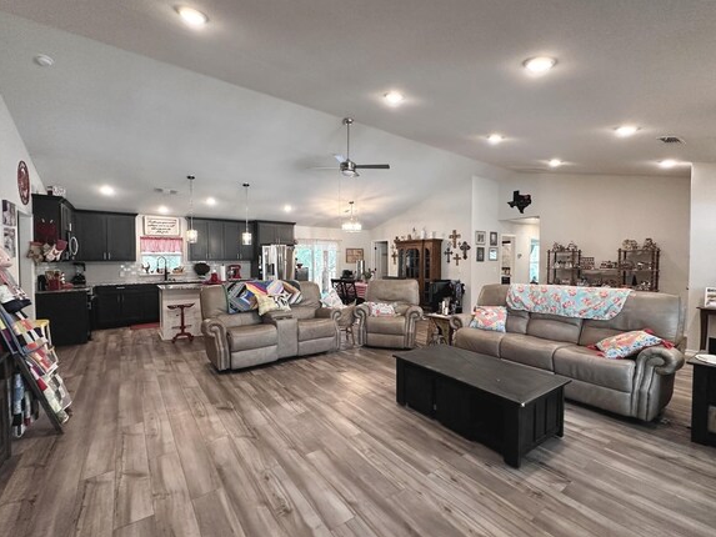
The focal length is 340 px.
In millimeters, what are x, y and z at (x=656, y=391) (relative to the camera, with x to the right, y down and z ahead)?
(2332, 963, 2638)

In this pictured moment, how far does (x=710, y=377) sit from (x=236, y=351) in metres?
4.20

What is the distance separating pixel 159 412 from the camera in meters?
2.91

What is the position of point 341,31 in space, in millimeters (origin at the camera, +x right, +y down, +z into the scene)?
(-102, -1484, 2117)

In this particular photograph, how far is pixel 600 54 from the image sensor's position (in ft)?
6.96

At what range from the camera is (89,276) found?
6.74 metres

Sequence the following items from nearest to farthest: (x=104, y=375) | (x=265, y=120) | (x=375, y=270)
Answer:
1. (x=104, y=375)
2. (x=265, y=120)
3. (x=375, y=270)

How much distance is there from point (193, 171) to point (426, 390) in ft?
17.3

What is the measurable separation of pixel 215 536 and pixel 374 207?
792 centimetres

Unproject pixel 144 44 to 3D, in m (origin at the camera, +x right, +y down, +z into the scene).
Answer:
(-1.60, -1.67, 2.51)

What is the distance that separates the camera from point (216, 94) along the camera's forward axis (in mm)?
3919

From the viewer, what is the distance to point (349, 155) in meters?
5.89

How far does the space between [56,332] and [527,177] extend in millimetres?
9157

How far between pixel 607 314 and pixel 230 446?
144 inches

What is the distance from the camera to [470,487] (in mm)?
1969

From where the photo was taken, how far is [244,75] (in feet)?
9.62

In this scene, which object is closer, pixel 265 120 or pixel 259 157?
pixel 265 120

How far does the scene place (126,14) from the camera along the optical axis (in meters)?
2.13

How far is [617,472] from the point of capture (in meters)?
2.12

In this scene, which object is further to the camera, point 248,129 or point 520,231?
point 520,231

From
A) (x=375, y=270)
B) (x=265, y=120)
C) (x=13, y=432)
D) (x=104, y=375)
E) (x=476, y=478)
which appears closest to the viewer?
(x=476, y=478)

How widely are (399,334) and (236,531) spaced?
345 centimetres

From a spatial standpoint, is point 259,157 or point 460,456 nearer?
point 460,456
